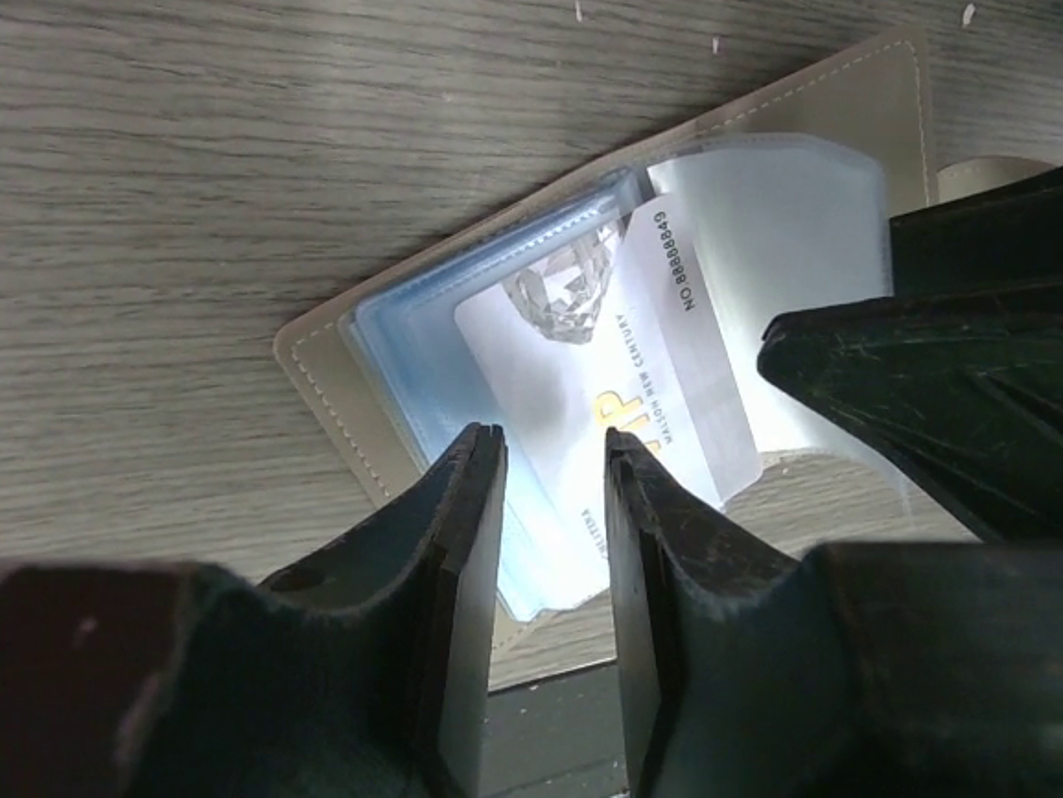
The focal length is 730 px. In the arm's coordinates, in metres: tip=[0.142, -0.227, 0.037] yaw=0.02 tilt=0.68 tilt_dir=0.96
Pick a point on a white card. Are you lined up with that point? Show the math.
White card: pixel (601, 356)
Where the gripper would land if lowered vertically: (526, 424)
Error right in the picture ≈ 0.017 m
Error up in the picture ≈ 0.014 m
Picture right, in the arm's axes = (cos(yaw), sin(yaw)) = (cos(0.02), sin(0.02)) = (1.000, 0.020)
Picture up, in the arm's axes = (-sin(yaw), cos(yaw)) = (-0.020, 1.000)
Move = error right * picture right + error up * picture up = 0.017 * (1.000, 0.020) + 0.014 * (-0.020, 1.000) = (0.017, 0.014) m
Goal = tip + move = (0.142, -0.227) + (0.017, 0.014) = (0.159, -0.213) m
Distance to move = sqrt(0.017^2 + 0.014^2) = 0.022 m
Lined up (within 0.02 m)? 0.022 >= 0.02, so no
